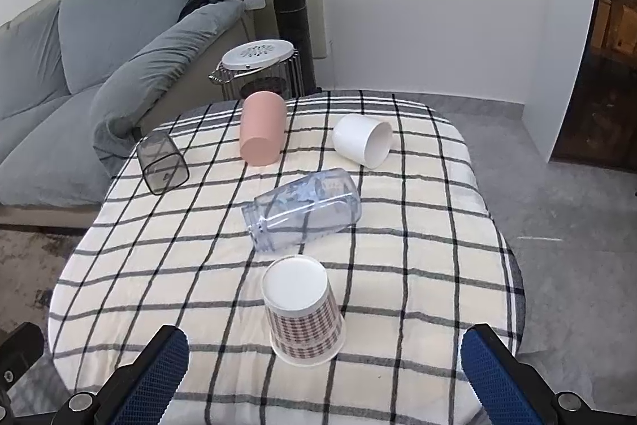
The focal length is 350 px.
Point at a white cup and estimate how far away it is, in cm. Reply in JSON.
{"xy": [362, 139], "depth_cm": 44.9}
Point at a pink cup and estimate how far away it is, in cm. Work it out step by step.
Location: (264, 114)
Edges: (240, 125), (284, 131)
Size in pixels = √((284 − 240)² + (131 − 125)²) = 44 px
Actual size ≈ 6.7 cm
Depth = focal length × actual size / size in pixels = 350 × 6.7 / 44 = 53.3 cm
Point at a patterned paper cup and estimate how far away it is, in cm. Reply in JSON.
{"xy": [305, 318], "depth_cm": 26.0}
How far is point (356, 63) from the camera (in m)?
1.412
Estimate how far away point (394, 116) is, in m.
0.584
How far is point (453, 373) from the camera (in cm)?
29.2
